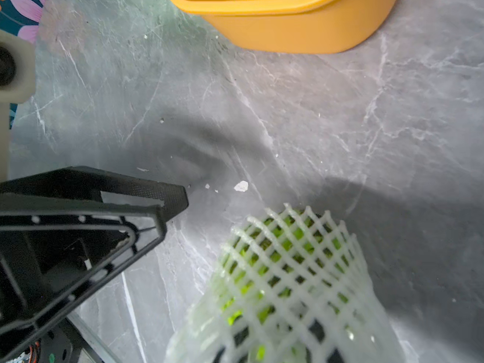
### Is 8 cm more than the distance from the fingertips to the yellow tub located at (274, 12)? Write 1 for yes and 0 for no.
0

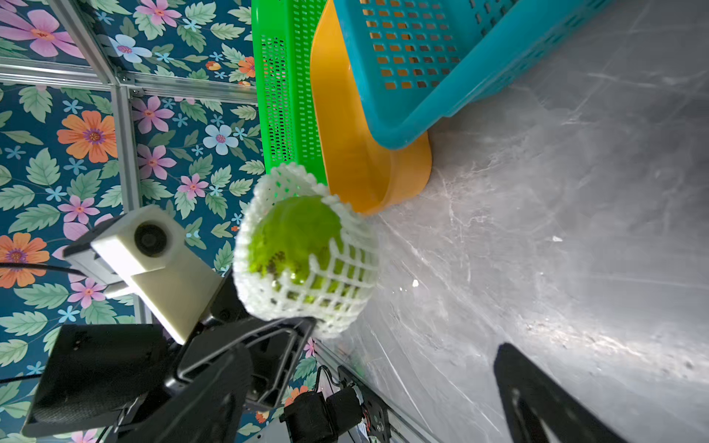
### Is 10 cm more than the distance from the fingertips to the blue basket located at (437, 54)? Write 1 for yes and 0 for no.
0

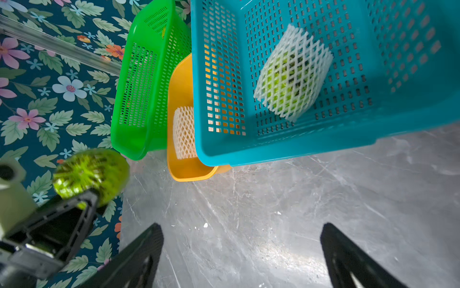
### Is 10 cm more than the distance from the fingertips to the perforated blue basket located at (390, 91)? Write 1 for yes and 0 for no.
0

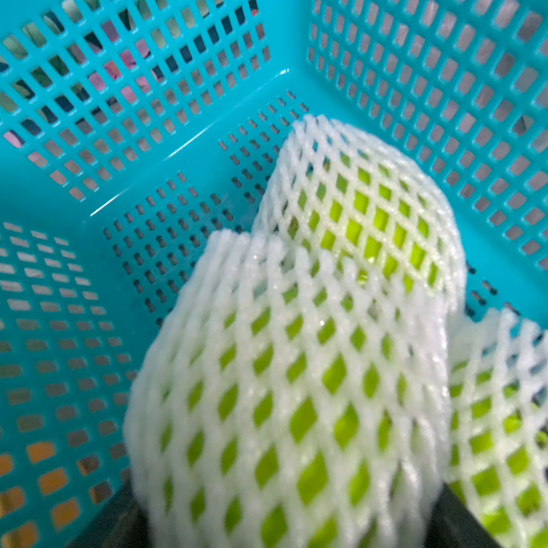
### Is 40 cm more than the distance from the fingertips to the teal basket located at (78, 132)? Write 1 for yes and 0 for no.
1

